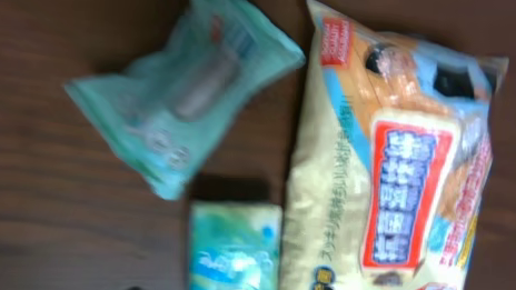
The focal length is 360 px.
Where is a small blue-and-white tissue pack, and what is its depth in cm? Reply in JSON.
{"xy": [234, 266], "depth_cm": 20.2}
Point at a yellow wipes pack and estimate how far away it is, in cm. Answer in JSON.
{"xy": [392, 191], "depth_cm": 20.8}
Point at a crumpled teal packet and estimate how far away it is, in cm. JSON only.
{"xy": [184, 97], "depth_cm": 18.5}
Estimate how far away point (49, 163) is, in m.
0.207
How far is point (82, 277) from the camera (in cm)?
21.5
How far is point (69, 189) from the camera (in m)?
0.210
